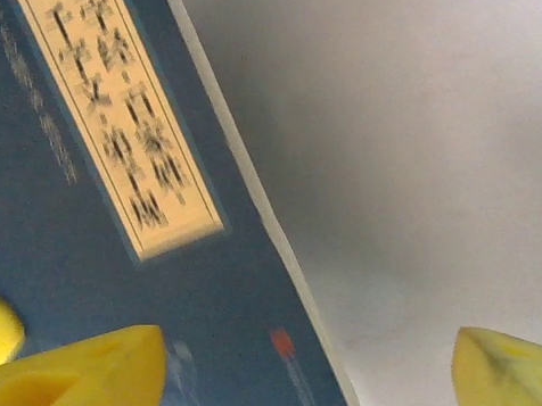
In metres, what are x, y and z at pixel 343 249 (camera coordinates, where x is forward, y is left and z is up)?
(0.187, -0.031, -0.020)

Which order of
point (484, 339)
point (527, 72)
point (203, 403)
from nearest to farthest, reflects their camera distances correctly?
point (484, 339) < point (527, 72) < point (203, 403)

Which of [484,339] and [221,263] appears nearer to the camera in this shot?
[484,339]

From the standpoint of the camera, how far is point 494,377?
74mm

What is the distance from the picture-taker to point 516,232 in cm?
13.3

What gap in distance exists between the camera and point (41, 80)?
0.425 ft

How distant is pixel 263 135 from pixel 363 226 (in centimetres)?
6.2

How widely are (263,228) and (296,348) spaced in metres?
0.04

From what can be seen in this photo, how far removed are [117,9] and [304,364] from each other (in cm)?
11.1

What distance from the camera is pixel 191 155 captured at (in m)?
0.12

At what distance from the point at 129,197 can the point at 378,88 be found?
90 millimetres

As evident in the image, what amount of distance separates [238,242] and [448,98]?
0.260 ft

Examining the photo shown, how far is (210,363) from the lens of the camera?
0.14 meters

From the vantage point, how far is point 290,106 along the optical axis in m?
0.18

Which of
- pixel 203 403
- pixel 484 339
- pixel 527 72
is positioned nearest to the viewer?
pixel 484 339

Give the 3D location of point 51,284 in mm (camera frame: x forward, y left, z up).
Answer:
(145, 69, -26)

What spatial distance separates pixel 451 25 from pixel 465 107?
2.5 centimetres

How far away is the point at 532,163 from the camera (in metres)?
0.12

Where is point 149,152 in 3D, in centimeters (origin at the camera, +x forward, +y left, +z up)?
(12.6, 3.4, 1.4)

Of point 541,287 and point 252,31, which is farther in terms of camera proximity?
point 252,31

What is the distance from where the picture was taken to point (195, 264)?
13.1cm

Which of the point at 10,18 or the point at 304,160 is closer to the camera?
the point at 10,18

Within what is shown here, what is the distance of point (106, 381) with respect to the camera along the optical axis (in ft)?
0.23
